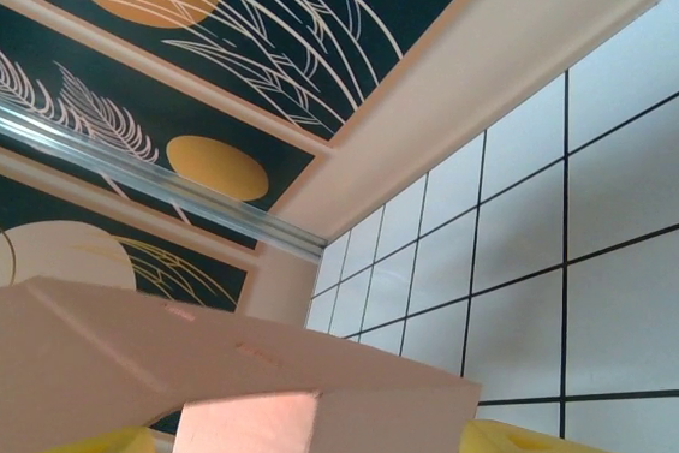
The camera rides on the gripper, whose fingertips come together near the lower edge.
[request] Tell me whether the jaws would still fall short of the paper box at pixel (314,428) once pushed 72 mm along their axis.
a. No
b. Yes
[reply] a
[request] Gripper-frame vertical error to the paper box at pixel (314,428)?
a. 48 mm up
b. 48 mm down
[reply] b
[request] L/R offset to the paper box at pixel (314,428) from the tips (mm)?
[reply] 5 mm to the right
